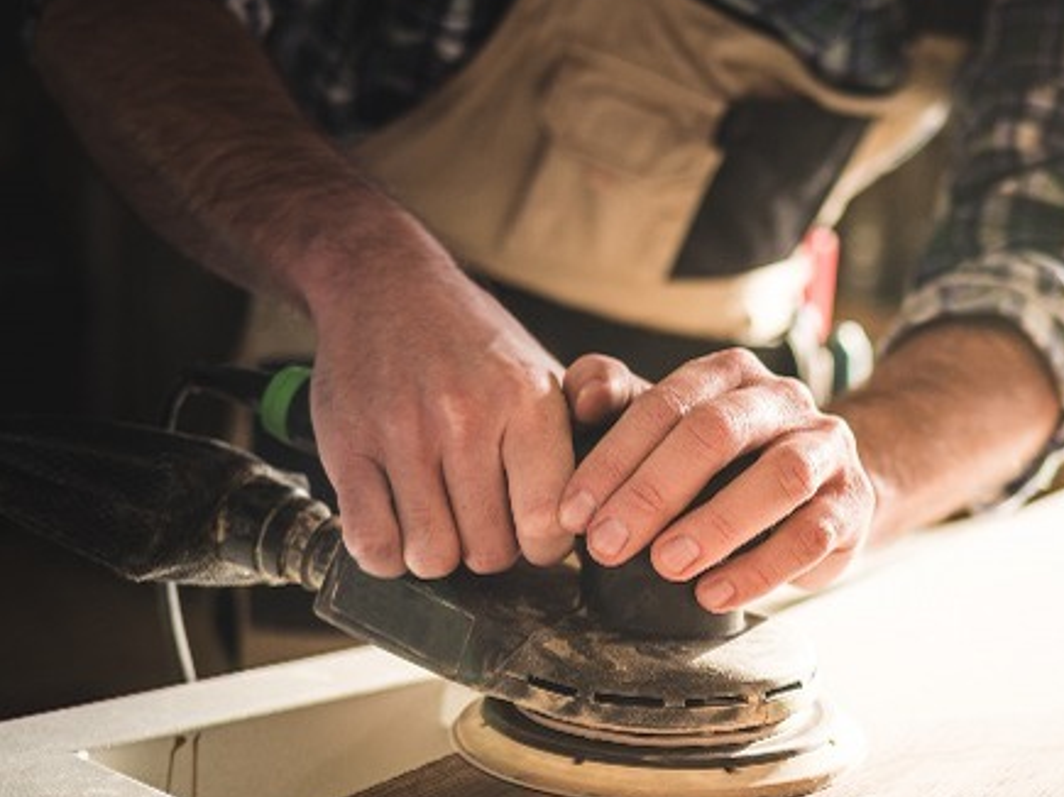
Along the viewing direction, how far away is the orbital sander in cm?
81.8cm.
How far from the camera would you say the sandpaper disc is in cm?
80.4cm.
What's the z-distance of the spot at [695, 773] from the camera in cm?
80.3cm.
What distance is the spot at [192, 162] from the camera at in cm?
102.1cm.
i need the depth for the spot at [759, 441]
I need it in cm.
81.9cm.
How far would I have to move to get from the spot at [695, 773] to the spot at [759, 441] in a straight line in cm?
12.6cm.
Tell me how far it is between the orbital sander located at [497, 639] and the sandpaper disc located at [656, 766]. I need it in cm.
7.7cm.
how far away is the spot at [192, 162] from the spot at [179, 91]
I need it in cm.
4.1cm.
